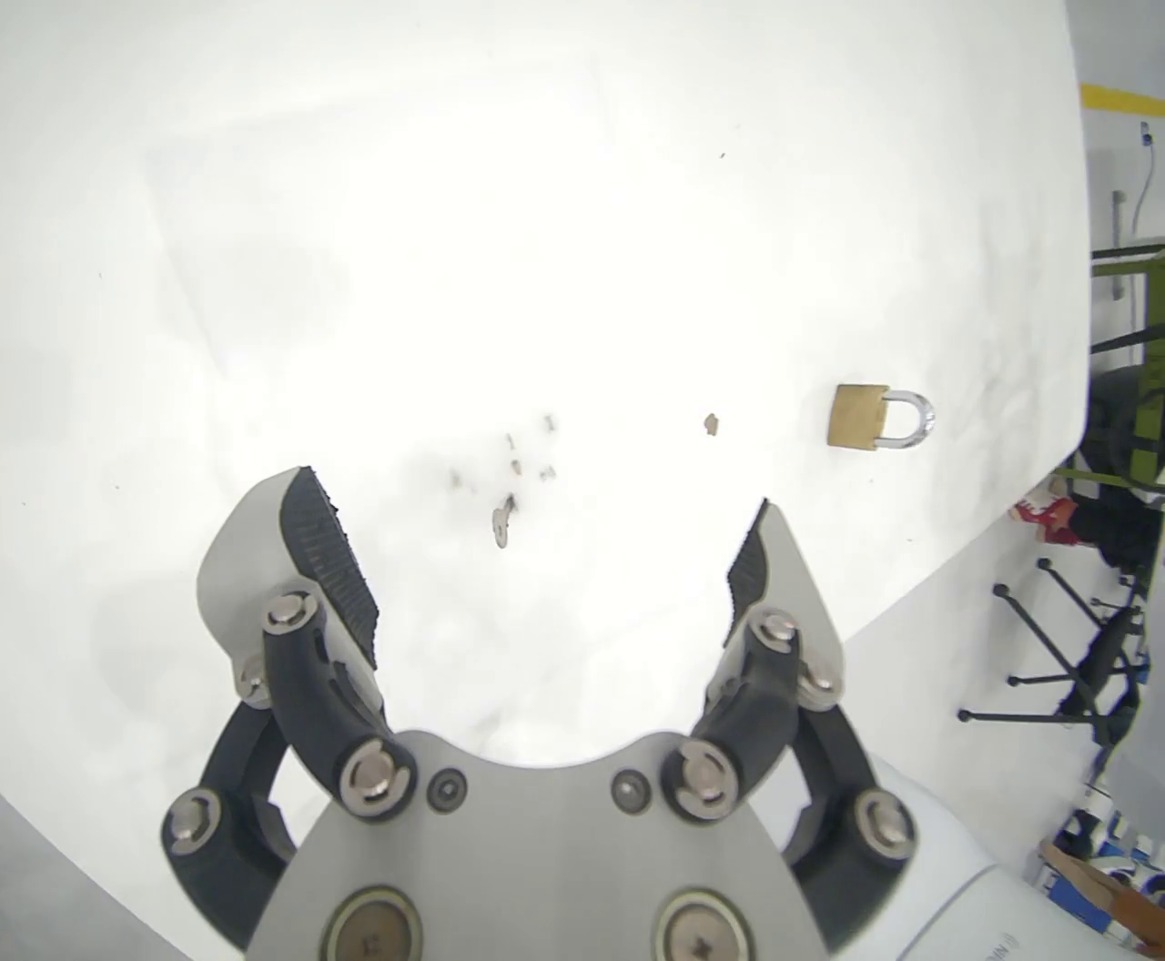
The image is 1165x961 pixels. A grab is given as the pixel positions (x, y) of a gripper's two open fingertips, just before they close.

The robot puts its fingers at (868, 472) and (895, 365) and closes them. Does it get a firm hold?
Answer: Yes

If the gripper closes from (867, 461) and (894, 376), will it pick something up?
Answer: Yes

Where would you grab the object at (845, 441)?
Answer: [[872, 472], [886, 363]]

